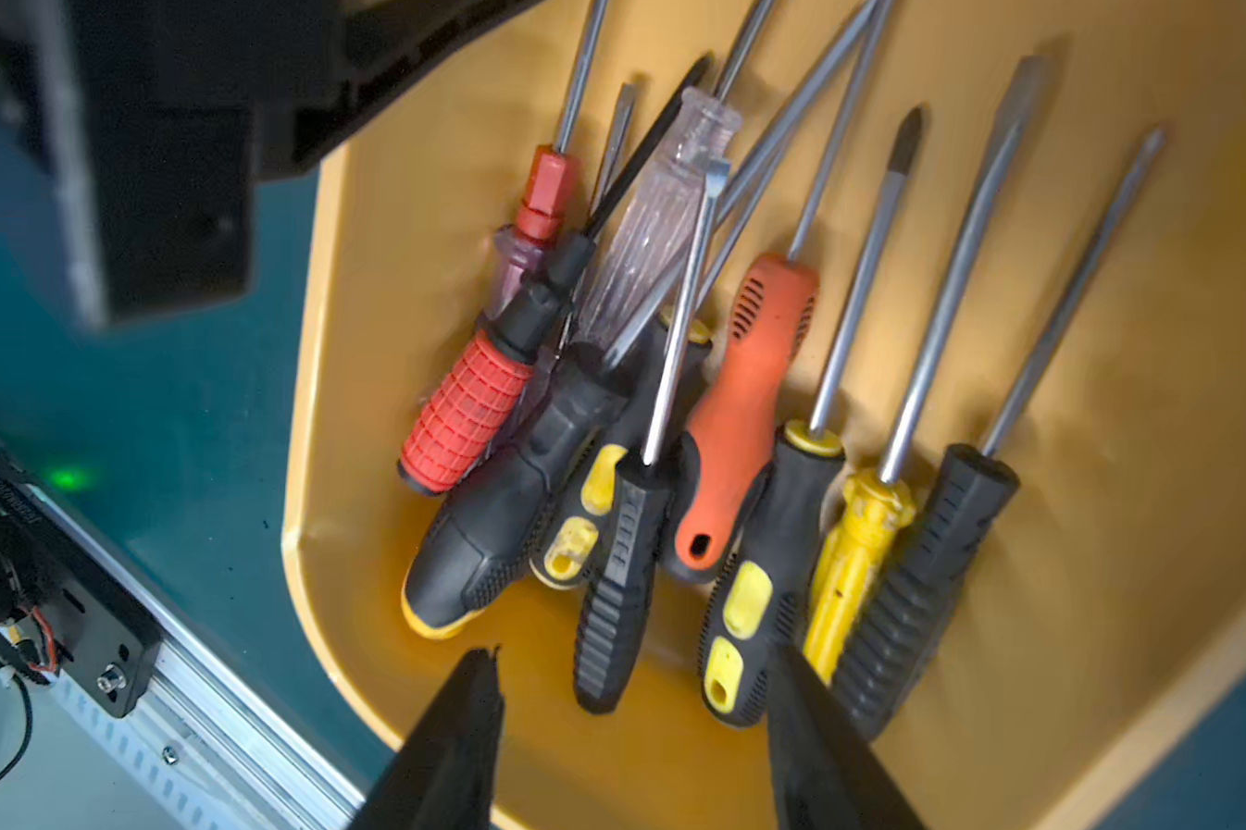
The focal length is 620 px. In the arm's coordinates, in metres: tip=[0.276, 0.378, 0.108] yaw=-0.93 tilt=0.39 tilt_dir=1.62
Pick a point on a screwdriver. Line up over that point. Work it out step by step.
Screwdriver: at (751, 617)
Where the gripper would land: (702, 512)
Error right in the picture: about 0.013 m
Error up in the picture: about -0.026 m
Picture right, in the arm's axes = (cos(yaw), sin(yaw)) = (cos(-0.93), sin(-0.93)) = (0.598, -0.802)
Picture up, in the arm's axes = (-sin(yaw), cos(yaw)) = (0.802, 0.598)
Move = error right * picture right + error up * picture up = 0.013 * (0.598, -0.802) + (-0.026) * (0.802, 0.598) = (-0.013, -0.026) m
New position = tip + move = (0.276, 0.378) + (-0.013, -0.026) = (0.263, 0.352) m
Distance to move = sqrt((-0.013)^2 + (-0.026)^2) = 0.029 m
Lined up already (within 0.02 m)? 0.029 >= 0.02, so no
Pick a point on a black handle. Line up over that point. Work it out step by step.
Black handle: at (615, 606)
Where the gripper would land: (702, 512)
Error right in the picture: about -0.021 m
Error up in the picture: about -0.026 m
Picture right, in the arm's axes = (cos(yaw), sin(yaw)) = (cos(-0.93), sin(-0.93)) = (0.598, -0.802)
Picture up, in the arm's axes = (-sin(yaw), cos(yaw)) = (0.802, 0.598)
Move = error right * picture right + error up * picture up = -0.021 * (0.598, -0.802) + (-0.026) * (0.802, 0.598) = (-0.033, 0.001) m
New position = tip + move = (0.276, 0.378) + (-0.033, 0.001) = (0.243, 0.379) m
Distance to move = sqrt((-0.033)^2 + 0.001^2) = 0.033 m
Lined up already (within 0.02 m)? 0.033 >= 0.02, so no
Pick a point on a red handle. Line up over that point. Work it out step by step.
Red handle: at (467, 409)
Where the gripper would land: (702, 512)
Error right in the picture: about -0.057 m
Error up in the picture: about 0.022 m
Picture right, in the arm's axes = (cos(yaw), sin(yaw)) = (cos(-0.93), sin(-0.93)) = (0.598, -0.802)
Picture up, in the arm's axes = (-sin(yaw), cos(yaw)) = (0.802, 0.598)
Move = error right * picture right + error up * picture up = -0.057 * (0.598, -0.802) + 0.022 * (0.802, 0.598) = (-0.016, 0.059) m
New position = tip + move = (0.276, 0.378) + (-0.016, 0.059) = (0.260, 0.437) m
Distance to move = sqrt((-0.016)^2 + 0.059^2) = 0.061 m
Lined up already (within 0.02 m)? 0.061 >= 0.02, so no
